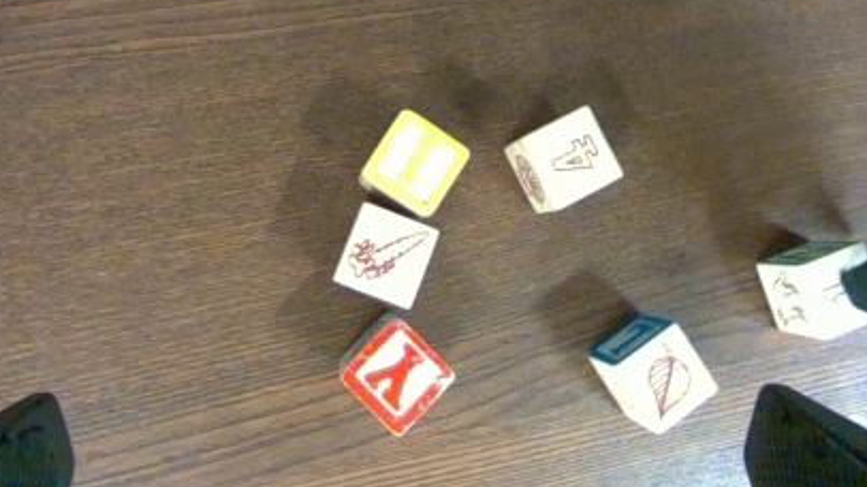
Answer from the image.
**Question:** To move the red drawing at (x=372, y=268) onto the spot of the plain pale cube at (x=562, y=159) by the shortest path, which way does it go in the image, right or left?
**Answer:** Right

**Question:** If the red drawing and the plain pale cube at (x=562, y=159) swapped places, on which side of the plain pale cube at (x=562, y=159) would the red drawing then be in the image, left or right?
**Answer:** Right

